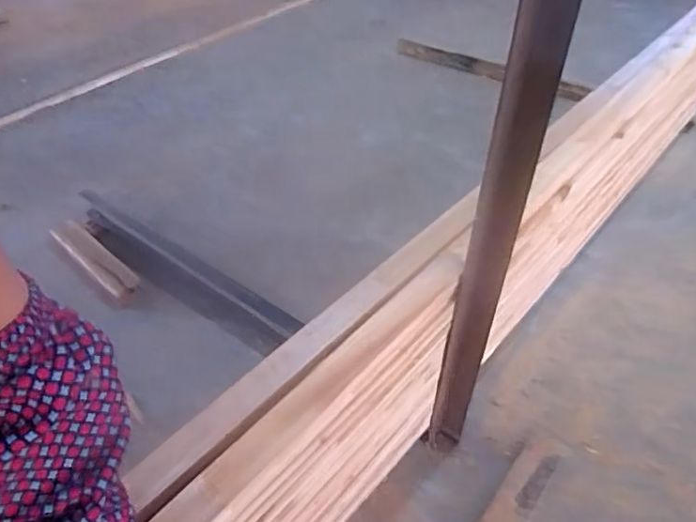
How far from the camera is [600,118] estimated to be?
1186 millimetres

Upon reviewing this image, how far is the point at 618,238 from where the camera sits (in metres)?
1.577

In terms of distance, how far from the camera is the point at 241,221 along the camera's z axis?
1.652 metres

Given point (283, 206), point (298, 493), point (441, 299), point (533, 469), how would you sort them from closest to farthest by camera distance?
point (298, 493), point (441, 299), point (533, 469), point (283, 206)

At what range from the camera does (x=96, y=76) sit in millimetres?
2399

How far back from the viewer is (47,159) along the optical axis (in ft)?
6.597

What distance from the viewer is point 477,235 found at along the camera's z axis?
80.5 centimetres

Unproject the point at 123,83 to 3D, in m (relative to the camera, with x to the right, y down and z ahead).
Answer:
(-0.973, -0.770, 2.356)

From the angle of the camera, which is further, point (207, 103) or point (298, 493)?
point (207, 103)

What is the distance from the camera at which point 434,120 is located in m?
2.245

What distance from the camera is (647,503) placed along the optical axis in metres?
1.028

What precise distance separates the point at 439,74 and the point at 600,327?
1.561 metres

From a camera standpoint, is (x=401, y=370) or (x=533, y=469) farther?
(x=533, y=469)

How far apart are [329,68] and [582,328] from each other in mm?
1859

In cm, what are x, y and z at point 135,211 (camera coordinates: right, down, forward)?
(-66.8, -15.5, 171.2)

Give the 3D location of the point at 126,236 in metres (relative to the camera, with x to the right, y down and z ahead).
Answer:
(-0.646, -0.072, 1.584)

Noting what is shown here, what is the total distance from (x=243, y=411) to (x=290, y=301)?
0.704 meters

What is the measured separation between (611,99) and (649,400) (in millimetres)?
658

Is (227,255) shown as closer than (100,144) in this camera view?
Yes

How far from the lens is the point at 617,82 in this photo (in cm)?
134.5

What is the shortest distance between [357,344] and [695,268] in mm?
1180

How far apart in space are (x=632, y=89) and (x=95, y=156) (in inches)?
69.03

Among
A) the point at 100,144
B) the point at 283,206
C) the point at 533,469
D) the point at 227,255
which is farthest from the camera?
the point at 100,144
